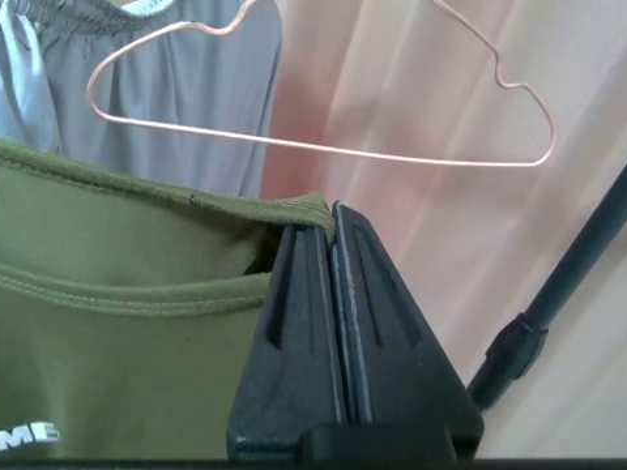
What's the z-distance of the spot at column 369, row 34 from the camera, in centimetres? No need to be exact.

54

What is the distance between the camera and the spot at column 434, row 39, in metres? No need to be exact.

0.52

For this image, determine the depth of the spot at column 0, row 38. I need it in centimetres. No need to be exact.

33

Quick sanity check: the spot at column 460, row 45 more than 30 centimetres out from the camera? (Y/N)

Y.

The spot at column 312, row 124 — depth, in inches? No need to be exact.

24

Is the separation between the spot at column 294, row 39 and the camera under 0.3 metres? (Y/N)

N.

